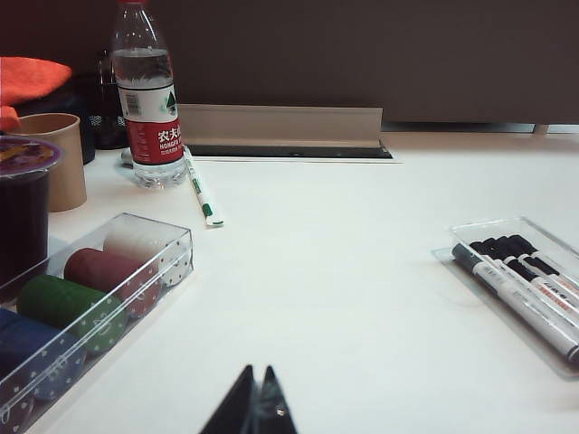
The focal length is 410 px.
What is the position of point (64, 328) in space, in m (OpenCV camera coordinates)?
(-0.142, 0.068, 0.252)

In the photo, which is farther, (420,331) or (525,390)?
(420,331)

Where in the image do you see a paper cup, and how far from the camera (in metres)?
(69, 174), 0.461 metres

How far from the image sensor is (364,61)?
685 millimetres

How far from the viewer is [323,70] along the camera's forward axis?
691mm

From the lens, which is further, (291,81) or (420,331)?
(291,81)

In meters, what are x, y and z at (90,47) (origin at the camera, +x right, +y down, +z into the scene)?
(-0.333, -0.274, 0.663)

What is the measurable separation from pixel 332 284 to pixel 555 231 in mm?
274

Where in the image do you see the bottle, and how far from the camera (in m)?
(147, 100), 0.473 m

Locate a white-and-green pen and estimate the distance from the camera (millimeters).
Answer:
[202, 188], 518 millimeters

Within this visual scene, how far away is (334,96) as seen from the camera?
71.4cm

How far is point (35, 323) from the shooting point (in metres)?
0.265

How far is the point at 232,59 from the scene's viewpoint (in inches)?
26.63

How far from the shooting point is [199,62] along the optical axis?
678mm

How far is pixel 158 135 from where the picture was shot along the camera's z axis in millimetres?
496

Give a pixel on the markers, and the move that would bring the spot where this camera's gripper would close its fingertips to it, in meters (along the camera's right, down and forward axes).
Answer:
(525, 289), offset (0.197, 0.021, 0.245)

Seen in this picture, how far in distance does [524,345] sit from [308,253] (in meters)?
0.196

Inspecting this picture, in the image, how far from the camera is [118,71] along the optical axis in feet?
1.520

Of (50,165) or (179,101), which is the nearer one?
(50,165)

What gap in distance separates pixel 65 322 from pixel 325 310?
18.7 centimetres
